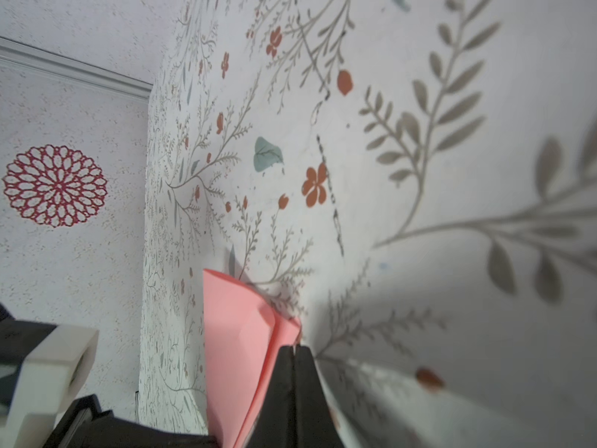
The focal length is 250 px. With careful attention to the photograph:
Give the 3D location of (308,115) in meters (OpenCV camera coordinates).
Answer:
(0.004, -0.043, 0.105)

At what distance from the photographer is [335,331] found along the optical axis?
0.302 ft

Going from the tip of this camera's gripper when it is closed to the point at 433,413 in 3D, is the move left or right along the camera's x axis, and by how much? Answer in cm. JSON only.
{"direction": "right", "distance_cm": 3.6}

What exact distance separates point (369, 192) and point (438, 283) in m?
0.032

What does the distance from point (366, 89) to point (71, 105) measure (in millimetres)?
746

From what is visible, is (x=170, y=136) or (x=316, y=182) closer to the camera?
(x=316, y=182)

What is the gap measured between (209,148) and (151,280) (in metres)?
0.378

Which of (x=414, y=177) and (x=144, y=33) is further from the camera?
(x=144, y=33)

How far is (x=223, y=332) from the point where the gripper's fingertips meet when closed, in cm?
7.4

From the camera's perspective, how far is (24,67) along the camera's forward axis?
1.646 ft

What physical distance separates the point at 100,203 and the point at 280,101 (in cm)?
66.7

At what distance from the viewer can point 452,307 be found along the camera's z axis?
61 millimetres

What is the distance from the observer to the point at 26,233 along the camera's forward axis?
0.526m

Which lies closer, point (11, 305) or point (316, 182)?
point (316, 182)

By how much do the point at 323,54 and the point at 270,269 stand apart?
9.4cm

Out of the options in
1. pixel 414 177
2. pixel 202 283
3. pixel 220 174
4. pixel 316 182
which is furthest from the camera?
pixel 202 283

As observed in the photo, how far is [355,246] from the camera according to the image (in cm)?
8.5

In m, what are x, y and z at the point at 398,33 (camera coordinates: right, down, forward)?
(0.029, -0.053, 0.073)

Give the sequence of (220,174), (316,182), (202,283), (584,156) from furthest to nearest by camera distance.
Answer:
(202,283), (220,174), (316,182), (584,156)

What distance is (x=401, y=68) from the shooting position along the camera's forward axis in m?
0.072

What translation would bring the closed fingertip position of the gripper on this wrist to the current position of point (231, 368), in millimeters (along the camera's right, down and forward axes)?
(-38, 32, 55)

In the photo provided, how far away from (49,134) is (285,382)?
0.747m

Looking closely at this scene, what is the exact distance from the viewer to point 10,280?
51.7 centimetres

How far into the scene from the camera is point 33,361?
119 millimetres

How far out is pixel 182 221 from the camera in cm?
28.4

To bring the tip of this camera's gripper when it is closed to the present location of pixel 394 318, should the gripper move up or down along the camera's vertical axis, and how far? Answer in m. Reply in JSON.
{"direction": "up", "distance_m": 0.023}

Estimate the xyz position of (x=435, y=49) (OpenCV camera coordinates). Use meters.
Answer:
(0.035, -0.043, 0.064)
